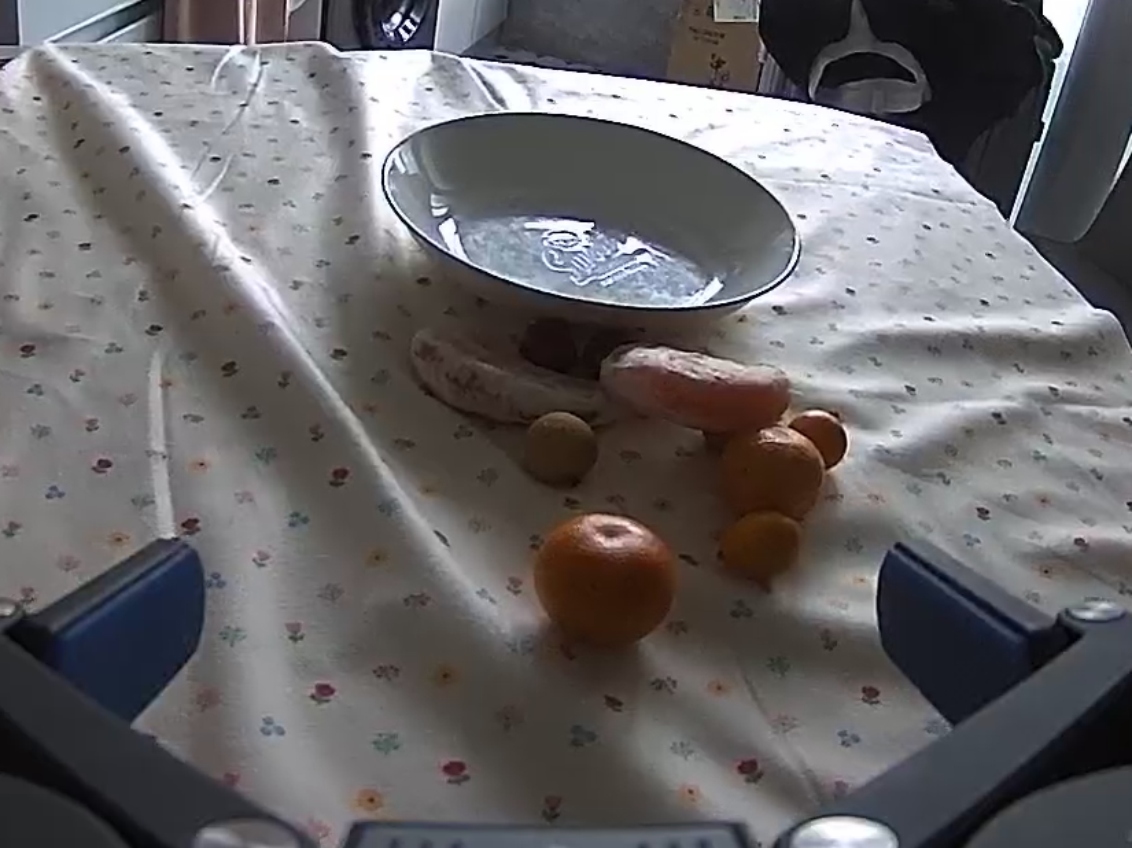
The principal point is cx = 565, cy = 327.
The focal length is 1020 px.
Determine the vector, in m, from the camera's origin to the large mandarin, with components along x right, y down, z forward.
(0.018, 0.081, 0.298)

Taking the camera as the origin, where is the peeled pink segment? Express it as x, y, z in m along x right, y down, z forward.
(0.056, 0.031, 0.378)

